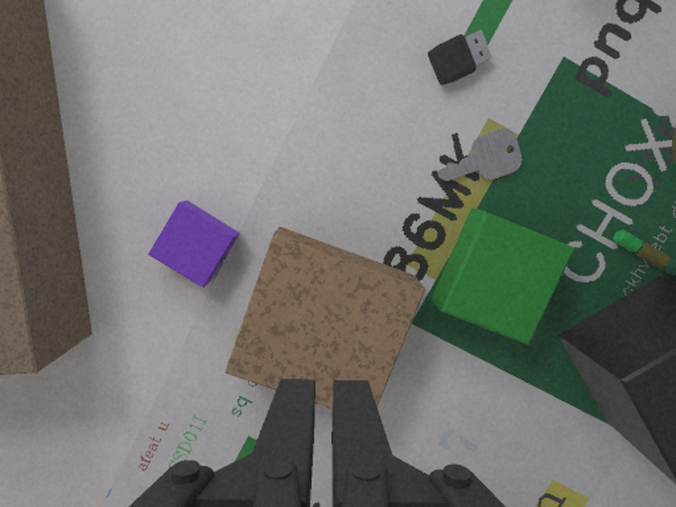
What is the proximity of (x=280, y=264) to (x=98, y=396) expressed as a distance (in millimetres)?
135

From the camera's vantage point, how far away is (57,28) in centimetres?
24.2

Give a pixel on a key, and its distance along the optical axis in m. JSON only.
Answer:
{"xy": [487, 157], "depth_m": 0.252}

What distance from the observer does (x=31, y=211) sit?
21.8 centimetres

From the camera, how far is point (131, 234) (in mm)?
259

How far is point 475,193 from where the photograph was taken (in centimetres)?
25.8

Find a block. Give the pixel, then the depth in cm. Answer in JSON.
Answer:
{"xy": [193, 243], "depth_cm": 24.3}

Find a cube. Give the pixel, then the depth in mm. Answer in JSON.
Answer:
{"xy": [634, 367], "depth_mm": 214}

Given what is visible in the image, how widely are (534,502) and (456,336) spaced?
4.39 inches

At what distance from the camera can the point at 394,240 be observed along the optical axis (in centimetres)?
26.1

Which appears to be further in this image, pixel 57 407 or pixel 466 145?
pixel 57 407

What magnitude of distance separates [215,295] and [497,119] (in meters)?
0.17

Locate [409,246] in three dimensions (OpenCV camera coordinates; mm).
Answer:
(38, -4, 262)

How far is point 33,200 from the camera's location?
0.22m

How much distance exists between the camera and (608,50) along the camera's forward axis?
0.810ft

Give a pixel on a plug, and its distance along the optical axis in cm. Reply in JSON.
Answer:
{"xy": [458, 57], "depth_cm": 23.8}

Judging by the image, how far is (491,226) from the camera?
23.4cm

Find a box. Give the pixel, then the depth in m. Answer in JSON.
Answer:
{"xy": [324, 317], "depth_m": 0.234}

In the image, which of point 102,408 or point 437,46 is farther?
point 102,408

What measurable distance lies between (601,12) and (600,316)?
0.15m

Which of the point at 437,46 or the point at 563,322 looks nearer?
the point at 437,46

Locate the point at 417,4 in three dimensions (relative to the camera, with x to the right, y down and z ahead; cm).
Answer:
(3.9, -12.0, 24.2)
